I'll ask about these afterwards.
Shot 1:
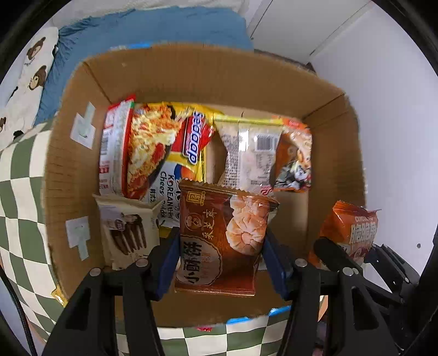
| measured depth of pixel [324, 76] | 130.6 centimetres |
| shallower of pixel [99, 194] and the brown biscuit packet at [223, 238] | The brown biscuit packet at [223, 238] |
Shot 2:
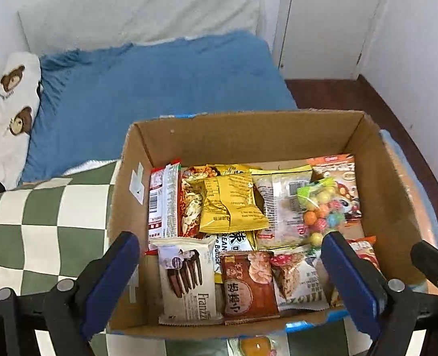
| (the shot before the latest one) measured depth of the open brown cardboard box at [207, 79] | 16.5 centimetres |
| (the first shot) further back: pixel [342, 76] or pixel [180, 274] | Pixel [342, 76] |
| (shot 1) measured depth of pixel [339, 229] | 10.4 centimetres |
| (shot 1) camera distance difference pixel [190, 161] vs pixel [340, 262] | 8.1 centimetres |
